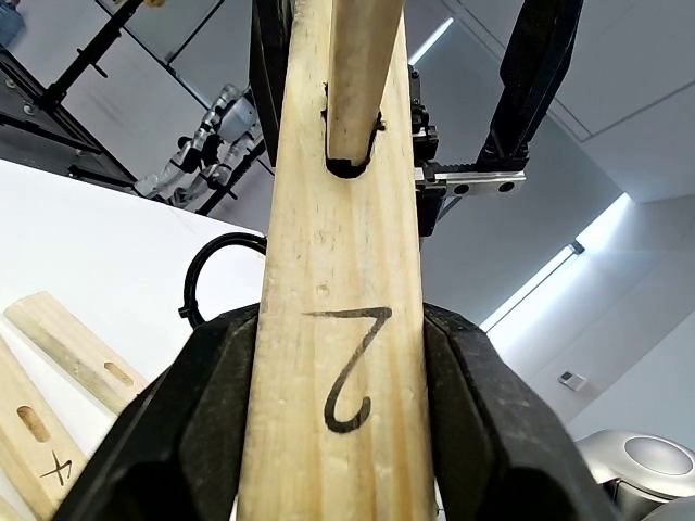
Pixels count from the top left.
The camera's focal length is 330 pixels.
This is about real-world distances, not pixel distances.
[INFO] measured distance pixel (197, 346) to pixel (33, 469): 23.9cm
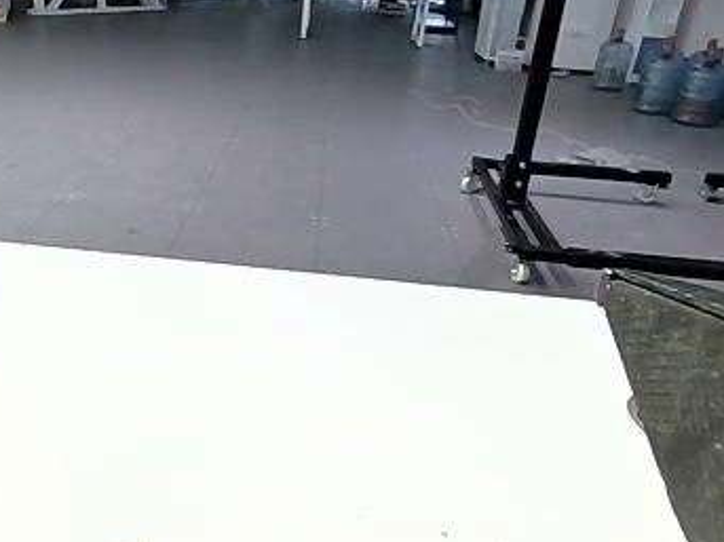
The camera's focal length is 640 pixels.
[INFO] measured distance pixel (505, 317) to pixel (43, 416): 29.5cm
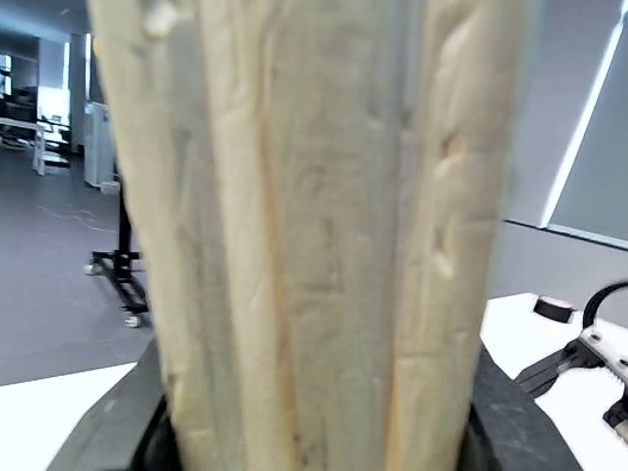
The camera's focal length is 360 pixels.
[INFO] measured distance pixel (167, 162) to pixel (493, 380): 6.7cm
